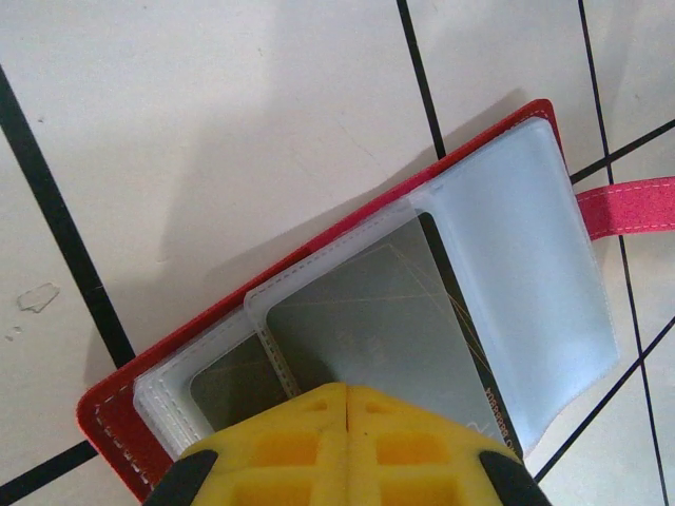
(1) What depth does the camera see the spot at 492,446 at (mm)?
Solution: 66
(2) What's the distance from my viewpoint to the spot at 540,450 (mm)?
Solution: 158
(3) Between the spot at 641,487 and the spot at 63,237, how far is it (mm)?
Solution: 267
(4) distance camera the spot at 63,237
(in mm)
Solution: 76
(5) Which has the lower depth value, the spot at 461,375 or the spot at 641,487?
Solution: spot at 461,375
